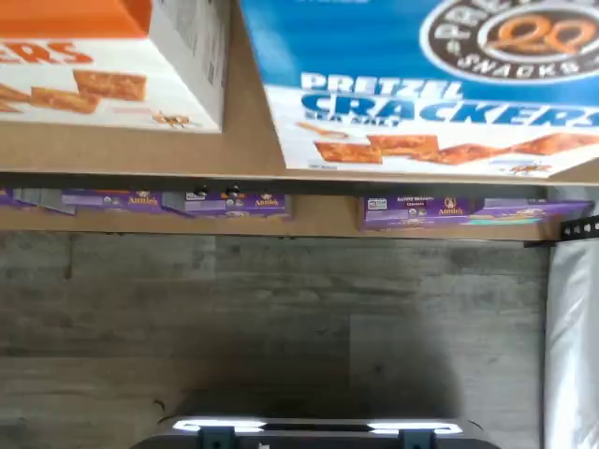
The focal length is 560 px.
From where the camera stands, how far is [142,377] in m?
1.024

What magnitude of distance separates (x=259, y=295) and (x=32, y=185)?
2.228 feet

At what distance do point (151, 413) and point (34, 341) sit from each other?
252 millimetres

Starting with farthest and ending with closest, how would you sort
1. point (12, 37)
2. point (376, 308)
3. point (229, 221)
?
point (376, 308) → point (229, 221) → point (12, 37)

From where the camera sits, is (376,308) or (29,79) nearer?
(29,79)

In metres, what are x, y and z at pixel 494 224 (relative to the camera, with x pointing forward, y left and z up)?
(0.940, -0.311, 0.016)

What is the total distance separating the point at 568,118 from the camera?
7.41 inches

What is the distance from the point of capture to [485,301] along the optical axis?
1002 millimetres

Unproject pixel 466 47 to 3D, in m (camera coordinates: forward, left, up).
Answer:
(0.138, -0.039, 0.046)

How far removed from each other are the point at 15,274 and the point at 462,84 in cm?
106.3

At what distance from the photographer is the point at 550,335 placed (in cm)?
97.2

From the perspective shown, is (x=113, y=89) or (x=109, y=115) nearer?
(x=113, y=89)

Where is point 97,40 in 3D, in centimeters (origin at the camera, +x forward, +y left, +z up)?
(18.3, 6.7, 6.2)

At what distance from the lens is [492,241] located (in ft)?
3.304

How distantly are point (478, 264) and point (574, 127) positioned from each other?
2.752 ft

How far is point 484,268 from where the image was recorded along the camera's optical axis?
1.005 metres

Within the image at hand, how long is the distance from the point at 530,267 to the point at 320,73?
0.932 m

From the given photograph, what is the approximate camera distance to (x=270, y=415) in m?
1.010

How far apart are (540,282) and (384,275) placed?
0.894 ft

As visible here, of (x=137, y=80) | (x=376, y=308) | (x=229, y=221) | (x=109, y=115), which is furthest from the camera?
(x=376, y=308)

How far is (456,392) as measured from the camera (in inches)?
39.22

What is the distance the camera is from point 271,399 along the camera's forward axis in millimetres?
1012

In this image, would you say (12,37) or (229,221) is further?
(229,221)
